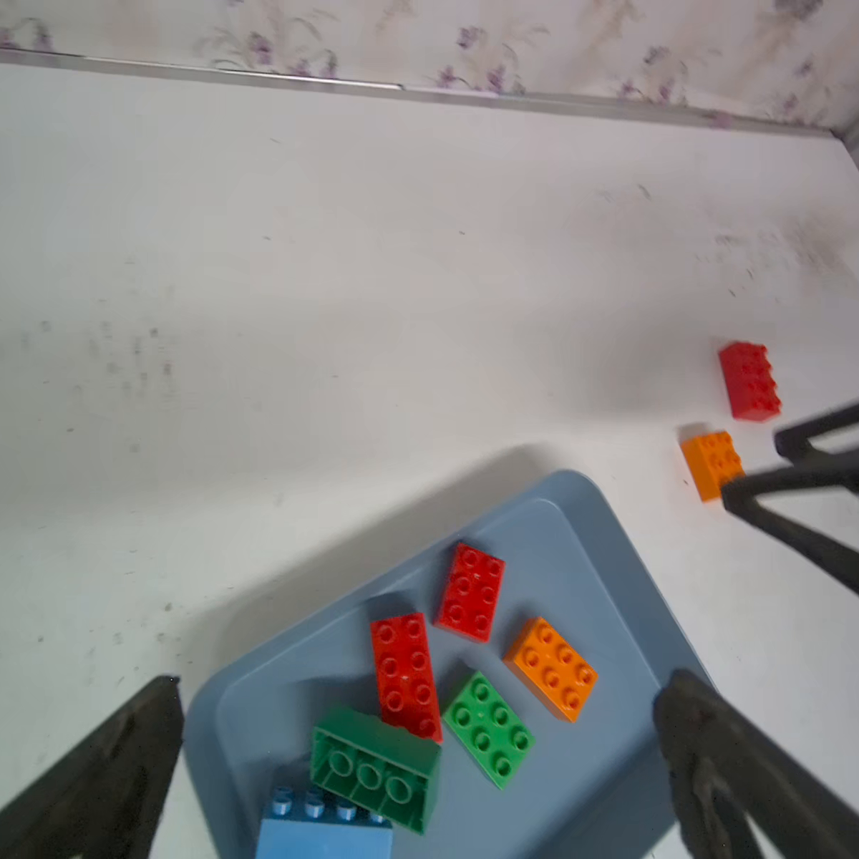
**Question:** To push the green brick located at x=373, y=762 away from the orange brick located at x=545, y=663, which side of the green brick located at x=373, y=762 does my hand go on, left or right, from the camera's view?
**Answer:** right

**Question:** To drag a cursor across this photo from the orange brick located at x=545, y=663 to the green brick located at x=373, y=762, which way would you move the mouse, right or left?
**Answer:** left

